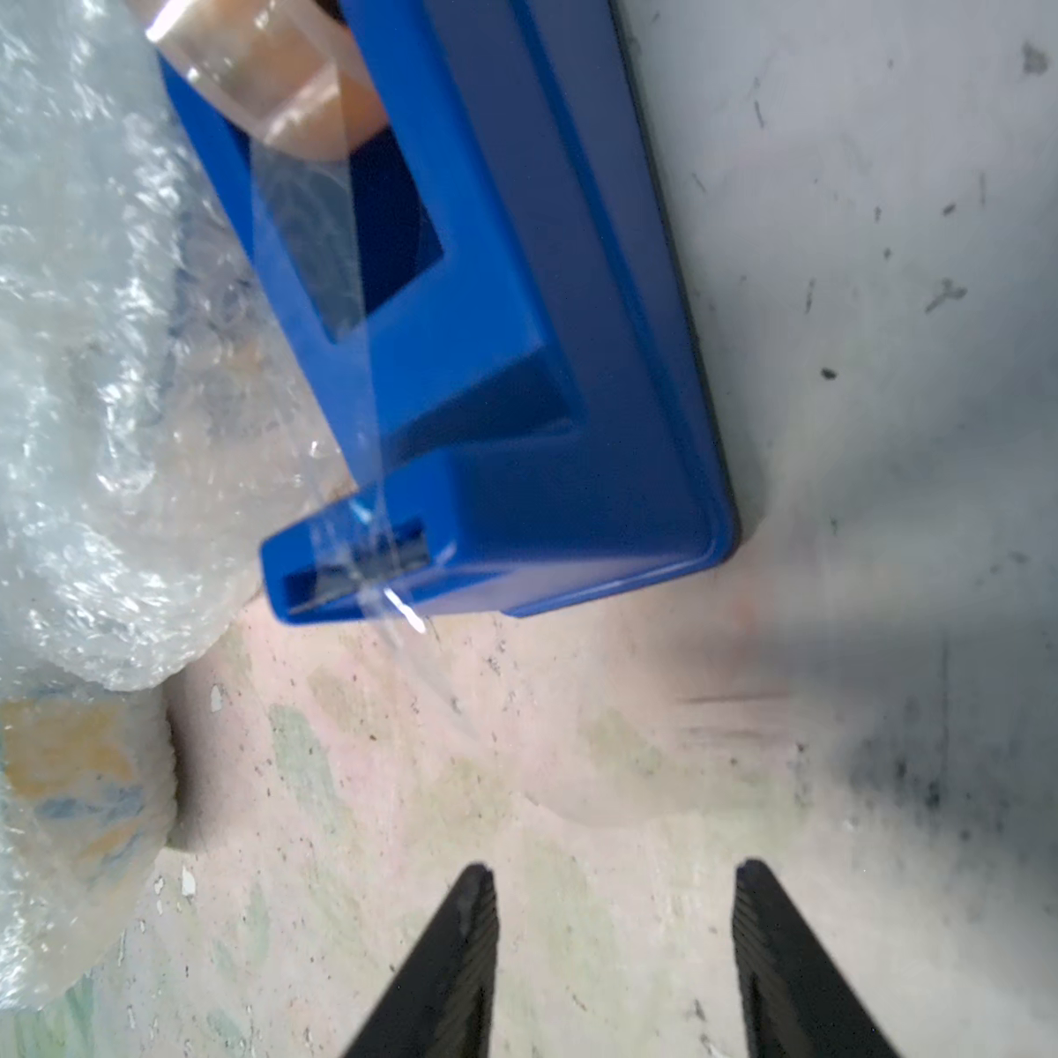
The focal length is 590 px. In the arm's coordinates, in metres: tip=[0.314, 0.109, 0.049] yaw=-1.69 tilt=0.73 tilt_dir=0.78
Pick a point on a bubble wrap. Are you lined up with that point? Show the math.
Bubble wrap: at (141, 431)
Going straight down, the gripper lands at: (699, 789)
Error right in the image ≈ -0.105 m
Error up in the image ≈ 0.070 m
Image right, in the arm's axes = (cos(yaw), sin(yaw)) = (cos(-1.69), sin(-1.69)) = (-0.119, -0.993)
Image up, in the arm's axes = (-sin(yaw), cos(yaw)) = (0.993, -0.119)
Move = error right * image right + error up * image up = -0.105 * (-0.119, -0.993) + 0.070 * (0.993, -0.119) = (0.082, 0.096) m
Target = tip + move = (0.314, 0.109) + (0.082, 0.096) = (0.396, 0.205) m
Length of the move = sqrt(0.082^2 + 0.096^2) = 0.126 m
Lined up (within 0.02 m)? 0.126 >= 0.02, so no
